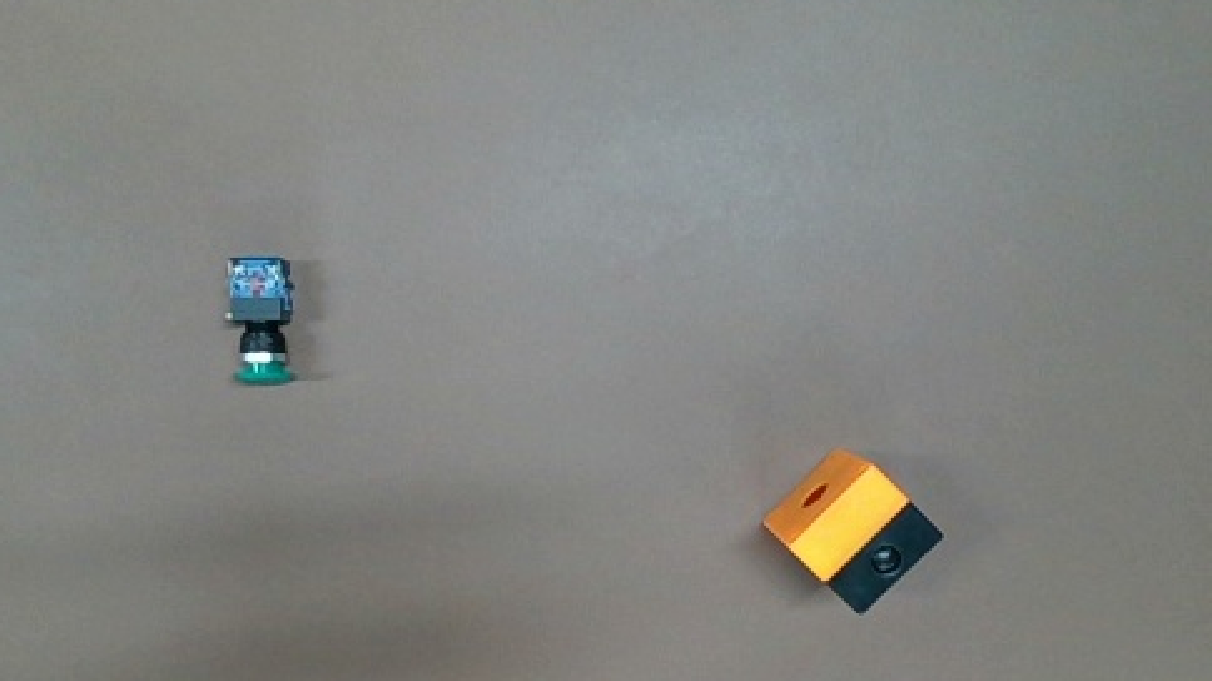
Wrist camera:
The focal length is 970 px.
### Does a 0.1 m opening suffice to grasp the orange block across its width? Reply YES or NO.
YES

